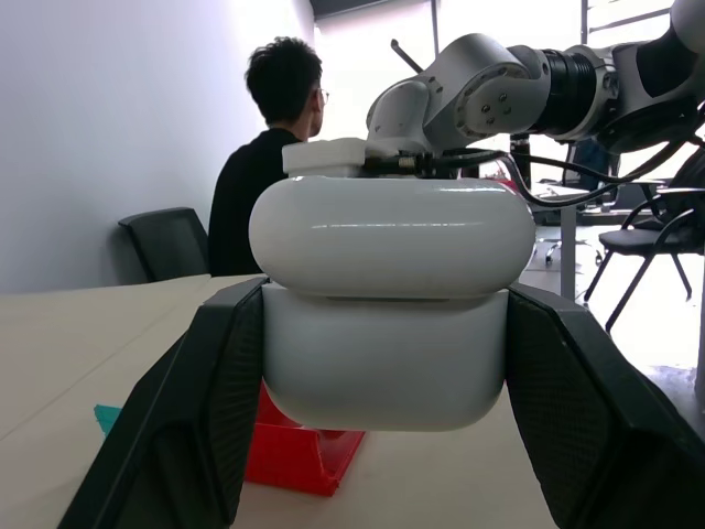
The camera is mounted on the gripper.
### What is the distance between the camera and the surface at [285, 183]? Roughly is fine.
3 in

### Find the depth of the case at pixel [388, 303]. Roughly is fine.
3 in

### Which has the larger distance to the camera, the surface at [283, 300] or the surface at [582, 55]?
the surface at [582, 55]

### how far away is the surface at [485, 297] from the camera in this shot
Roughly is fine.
3 in

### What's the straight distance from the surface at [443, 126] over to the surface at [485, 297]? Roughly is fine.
10 in

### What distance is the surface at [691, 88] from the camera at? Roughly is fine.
11 in

